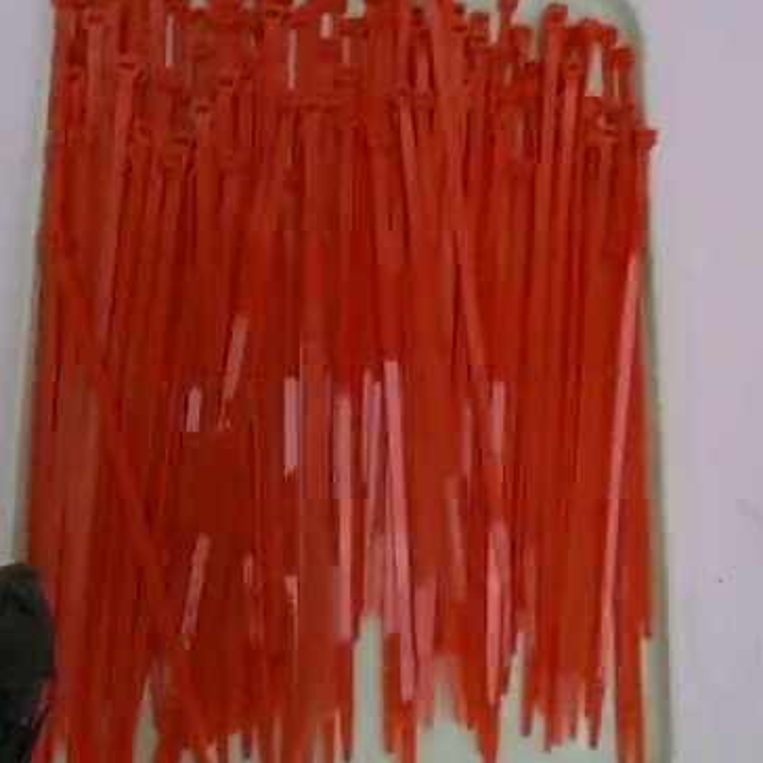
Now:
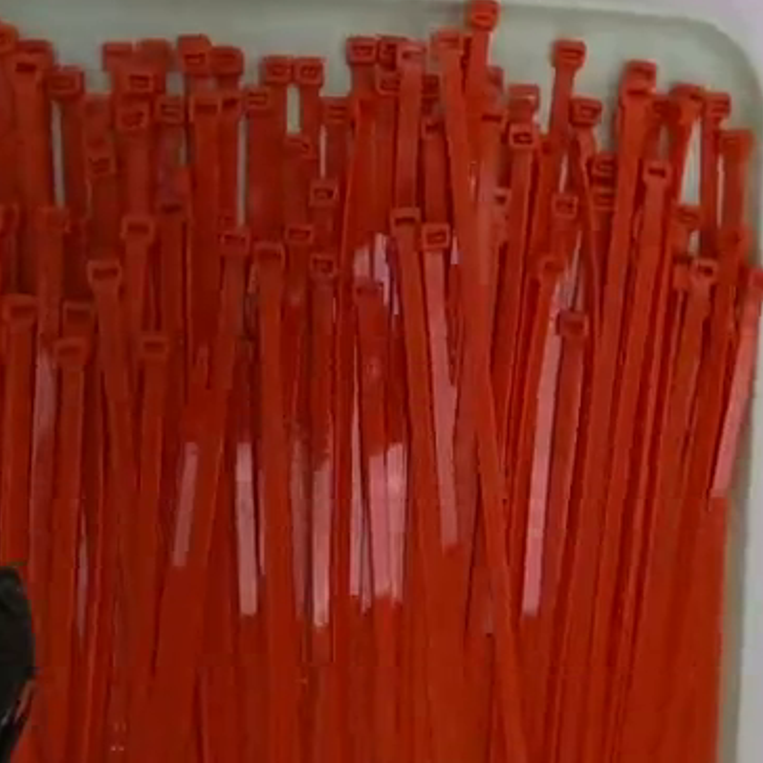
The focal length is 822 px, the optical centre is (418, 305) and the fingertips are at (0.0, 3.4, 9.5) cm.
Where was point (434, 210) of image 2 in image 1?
[421, 87]
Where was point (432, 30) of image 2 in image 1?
out of view
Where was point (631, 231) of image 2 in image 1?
[556, 108]
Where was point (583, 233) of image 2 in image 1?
[524, 107]
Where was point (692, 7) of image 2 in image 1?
out of view
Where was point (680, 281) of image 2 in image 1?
[592, 140]
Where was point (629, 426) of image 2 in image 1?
[564, 229]
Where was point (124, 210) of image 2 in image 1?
[216, 71]
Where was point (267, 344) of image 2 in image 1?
[308, 165]
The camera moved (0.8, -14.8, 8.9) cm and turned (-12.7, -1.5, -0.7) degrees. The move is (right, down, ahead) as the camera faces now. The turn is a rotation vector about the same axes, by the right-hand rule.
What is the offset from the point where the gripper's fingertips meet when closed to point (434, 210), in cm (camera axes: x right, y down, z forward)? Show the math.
In image 1: (421, 87)
Lens distortion: small
With the camera's turn undone = (421, 87) rotated by (12.7, 1.5, 0.7) degrees = (448, -124)
Disparity in y = -124 - 210 = -334 px
Pixels from centre = -124 - 305 = -429 px
Depth = (focal length * move down - pixels from centre * move ahead) / disparity = (822 * (-14.8) - (-429) * 8.9) / (-334) = (-12165.6 - (-3818.1)) / (-334) = -8347.5 / (-334) = 25.0 cm
Right of the camera = (x - centre x) * depth / focal length = (434 - 418) * 25.0 / 822 = 0.5 cm
Down from the camera = (y - centre y) * depth / focal length = (210 - 305) * 25.0 / 822 = -2.9 cm
Offset = (right, down, depth) - fingertips = (0.5, -2.9, 25.0) - (0.0, 3.4, 9.5) = (0.5, -6.3, 15.5) cm
Between the fingers? no
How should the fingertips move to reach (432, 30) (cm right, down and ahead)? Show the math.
In image 1: out of view, so can't triangulate
Estimated depth: about 24.7 cm
Right of the camera = (x - centre x) * depth / focal length = (432 - 418) * 24.7 / 822 = 0.4 cm
Down from the camera = (y - centre y) * depth / focal length = (30 - 305) * 24.7 / 822 = -8.3 cm
Offset = (right, down, depth) - fingertips = (0.4, -8.3, 24.7) - (0.0, 3.4, 9.5) = (0.4, -11.7, 15.2) cm
Between the fingers? no
